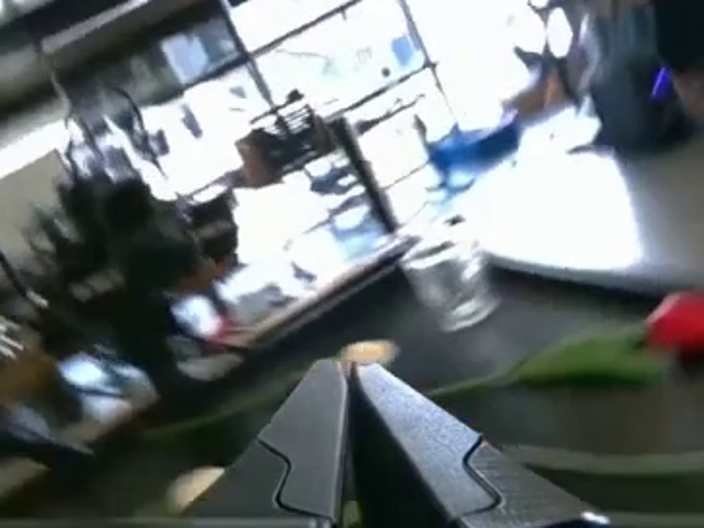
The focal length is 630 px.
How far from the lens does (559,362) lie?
1.525ft

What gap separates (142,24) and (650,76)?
292.9cm

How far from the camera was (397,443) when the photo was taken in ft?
0.252

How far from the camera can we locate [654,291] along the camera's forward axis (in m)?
0.498

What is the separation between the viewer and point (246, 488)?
0.202ft

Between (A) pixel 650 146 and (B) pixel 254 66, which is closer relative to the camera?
(A) pixel 650 146

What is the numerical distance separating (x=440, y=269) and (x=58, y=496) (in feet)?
1.623

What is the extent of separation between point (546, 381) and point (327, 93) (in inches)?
164.29

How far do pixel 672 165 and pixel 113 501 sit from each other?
3.164m

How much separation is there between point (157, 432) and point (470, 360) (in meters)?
0.393

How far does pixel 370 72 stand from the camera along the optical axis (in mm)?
4499

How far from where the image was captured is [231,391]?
0.737 meters

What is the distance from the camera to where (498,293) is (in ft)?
2.123

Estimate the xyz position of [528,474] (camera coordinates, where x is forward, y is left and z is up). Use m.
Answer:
(0.068, -0.019, -0.023)

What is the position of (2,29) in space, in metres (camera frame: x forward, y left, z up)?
(3.647, 2.106, 1.415)

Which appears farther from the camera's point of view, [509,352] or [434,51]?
[434,51]

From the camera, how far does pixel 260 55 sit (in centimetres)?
425.1

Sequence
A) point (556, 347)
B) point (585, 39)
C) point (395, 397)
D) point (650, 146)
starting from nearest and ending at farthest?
point (395, 397)
point (556, 347)
point (650, 146)
point (585, 39)

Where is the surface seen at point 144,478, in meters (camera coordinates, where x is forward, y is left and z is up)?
(0.622, 0.214, -0.221)

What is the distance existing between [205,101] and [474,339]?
3844 millimetres

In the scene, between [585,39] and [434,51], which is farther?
[434,51]

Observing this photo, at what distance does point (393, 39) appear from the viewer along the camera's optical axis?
451.8cm

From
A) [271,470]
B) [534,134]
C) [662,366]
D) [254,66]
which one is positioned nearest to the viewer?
[271,470]
